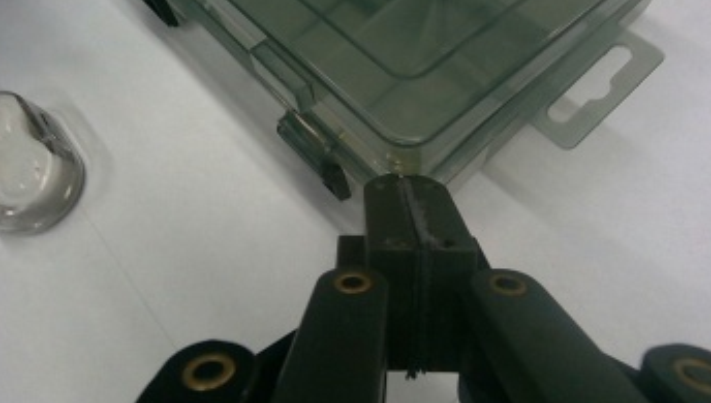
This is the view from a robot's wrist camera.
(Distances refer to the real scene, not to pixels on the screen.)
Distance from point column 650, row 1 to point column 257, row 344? Best guess: 19.3 cm.
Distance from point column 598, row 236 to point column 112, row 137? Best guess: 19.3 cm.
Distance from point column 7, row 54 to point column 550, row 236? Best guess: 26.0 cm.
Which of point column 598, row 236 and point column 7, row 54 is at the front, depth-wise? Point column 598, row 236 is nearer the lens.
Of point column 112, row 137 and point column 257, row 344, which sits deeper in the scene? Probably point column 112, row 137.
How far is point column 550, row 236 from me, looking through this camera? About 14.9 cm from the camera.
